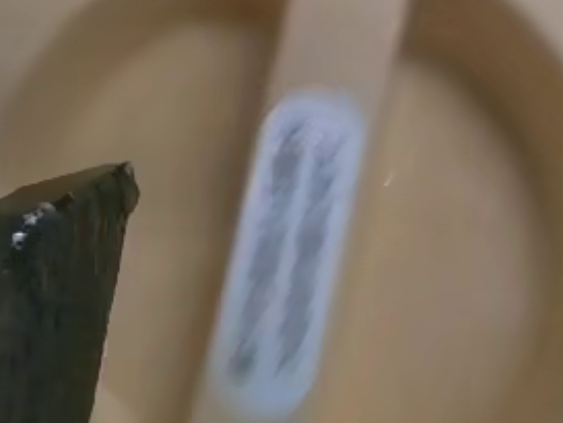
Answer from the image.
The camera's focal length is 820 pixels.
length (the white label) ... 3.7 centimetres
range to the white label ... 9.2 centimetres
estimated width of the white label ... 1.2 centimetres
